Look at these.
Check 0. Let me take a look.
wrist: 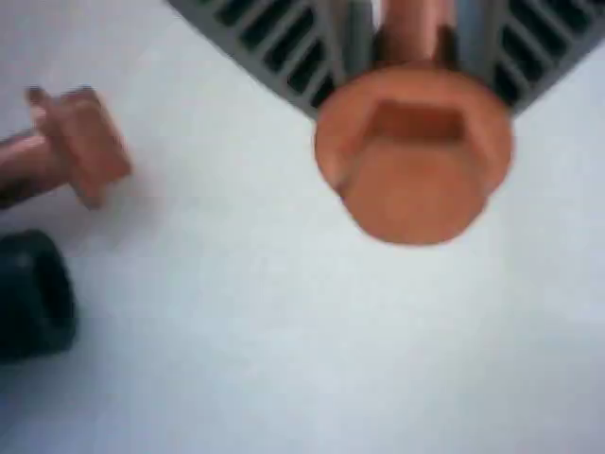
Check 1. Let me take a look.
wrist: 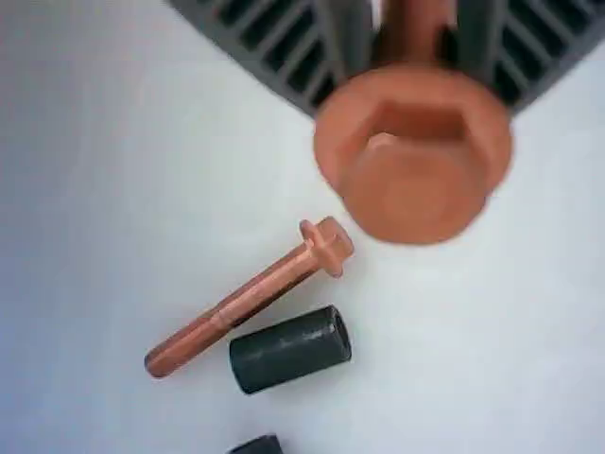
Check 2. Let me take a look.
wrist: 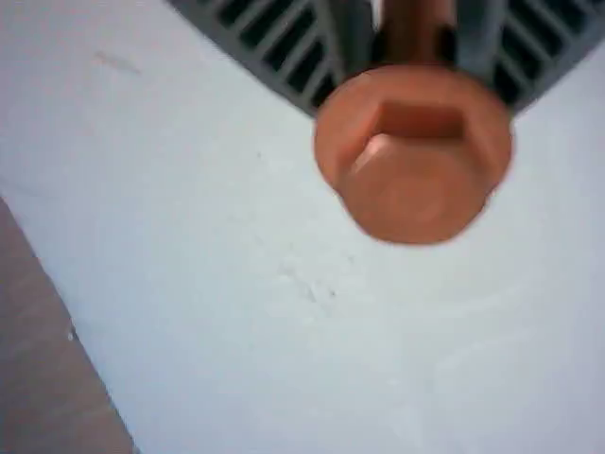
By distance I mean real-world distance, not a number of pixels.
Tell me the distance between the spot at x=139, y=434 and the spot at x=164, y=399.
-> 23 millimetres
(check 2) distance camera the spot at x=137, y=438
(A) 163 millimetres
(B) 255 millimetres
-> B
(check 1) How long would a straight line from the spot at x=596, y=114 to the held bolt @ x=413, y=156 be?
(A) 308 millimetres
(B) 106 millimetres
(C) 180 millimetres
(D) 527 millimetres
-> A
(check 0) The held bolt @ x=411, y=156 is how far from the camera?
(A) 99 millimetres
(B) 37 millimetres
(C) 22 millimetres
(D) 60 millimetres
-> D
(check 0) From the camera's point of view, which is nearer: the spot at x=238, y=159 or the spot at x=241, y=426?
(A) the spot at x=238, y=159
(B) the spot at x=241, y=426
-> A
